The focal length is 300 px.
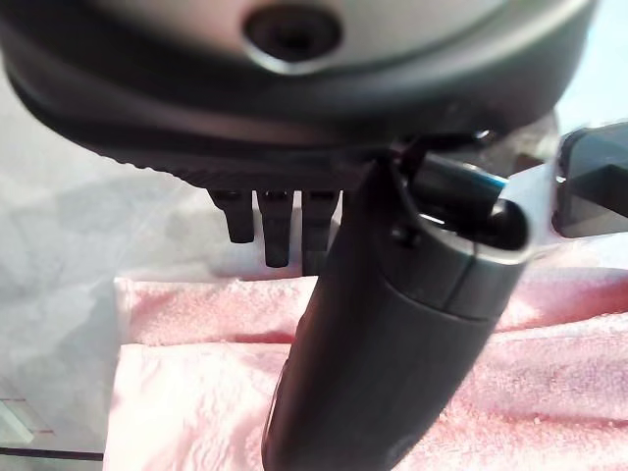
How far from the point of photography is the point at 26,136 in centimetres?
20.0

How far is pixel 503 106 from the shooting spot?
4.8cm

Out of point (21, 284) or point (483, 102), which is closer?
point (483, 102)

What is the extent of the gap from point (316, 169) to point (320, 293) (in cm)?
2.8

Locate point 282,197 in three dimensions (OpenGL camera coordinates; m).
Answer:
(-0.017, 0.025, -0.153)

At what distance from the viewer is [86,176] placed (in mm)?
209

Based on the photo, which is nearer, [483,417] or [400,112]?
[400,112]

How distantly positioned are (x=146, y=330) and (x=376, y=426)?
224 mm

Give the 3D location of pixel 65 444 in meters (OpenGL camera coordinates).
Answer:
(-0.364, -0.292, -0.424)

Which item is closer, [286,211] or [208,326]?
[286,211]

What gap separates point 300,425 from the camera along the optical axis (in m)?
0.07

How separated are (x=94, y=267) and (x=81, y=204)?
0.06 meters

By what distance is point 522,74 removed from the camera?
44mm

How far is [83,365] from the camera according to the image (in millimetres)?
318

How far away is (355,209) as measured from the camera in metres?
0.06

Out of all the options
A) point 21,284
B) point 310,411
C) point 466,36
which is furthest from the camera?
point 21,284

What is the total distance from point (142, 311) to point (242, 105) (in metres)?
0.23

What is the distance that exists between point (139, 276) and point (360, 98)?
0.835 feet

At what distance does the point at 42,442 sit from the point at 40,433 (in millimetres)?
27

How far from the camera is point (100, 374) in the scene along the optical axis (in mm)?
321

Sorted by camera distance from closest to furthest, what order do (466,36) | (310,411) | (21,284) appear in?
1. (466,36)
2. (310,411)
3. (21,284)

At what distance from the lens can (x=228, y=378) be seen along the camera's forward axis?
20.6 centimetres

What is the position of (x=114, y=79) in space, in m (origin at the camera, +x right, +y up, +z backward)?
(-0.030, 0.025, -0.044)
